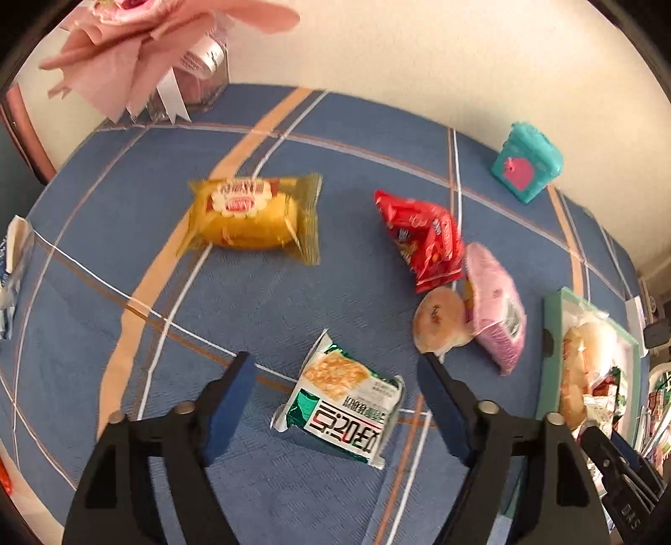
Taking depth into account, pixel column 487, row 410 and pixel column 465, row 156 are 325 millimetres apart.
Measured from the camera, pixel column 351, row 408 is 129 millimetres away.
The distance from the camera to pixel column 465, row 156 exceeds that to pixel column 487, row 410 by 211 millimetres.
